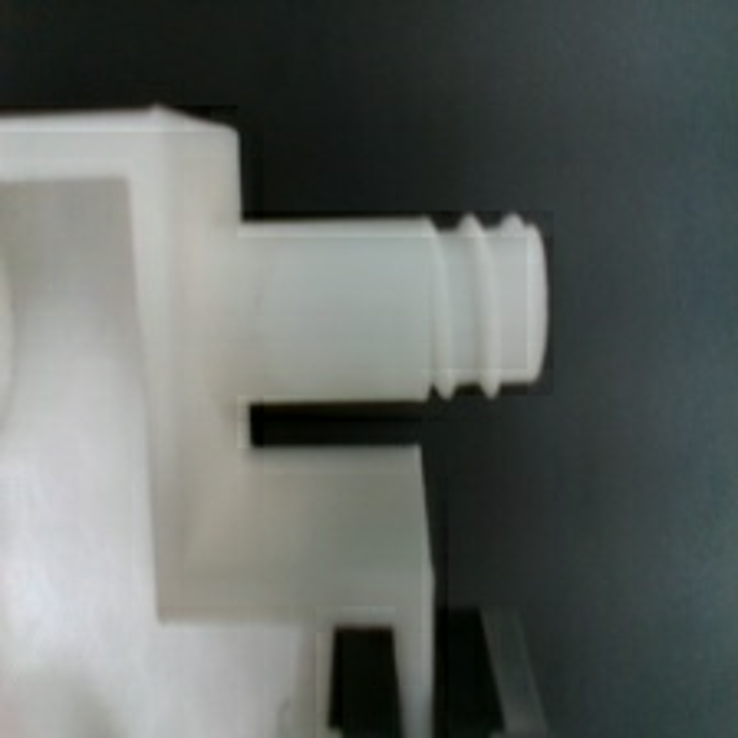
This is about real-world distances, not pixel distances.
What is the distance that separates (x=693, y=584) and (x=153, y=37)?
0.446 feet

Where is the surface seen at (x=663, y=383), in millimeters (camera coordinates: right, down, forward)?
(64, 3, 116)

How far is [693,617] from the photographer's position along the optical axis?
0.123m

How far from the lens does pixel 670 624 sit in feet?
0.402

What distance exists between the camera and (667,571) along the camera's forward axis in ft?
0.397

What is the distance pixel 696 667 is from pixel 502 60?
93 millimetres

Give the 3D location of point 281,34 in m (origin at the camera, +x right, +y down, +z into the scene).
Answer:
(-0.019, -0.037, 0.104)

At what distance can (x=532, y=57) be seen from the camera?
0.350ft

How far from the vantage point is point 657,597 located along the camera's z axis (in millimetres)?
122

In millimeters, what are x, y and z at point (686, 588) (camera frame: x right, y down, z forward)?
(73, 29, 122)

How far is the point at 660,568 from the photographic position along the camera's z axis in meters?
0.121

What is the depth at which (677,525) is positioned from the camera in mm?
120

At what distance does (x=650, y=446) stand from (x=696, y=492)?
13 millimetres

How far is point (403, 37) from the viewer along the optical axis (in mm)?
105

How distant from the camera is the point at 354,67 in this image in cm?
10.6
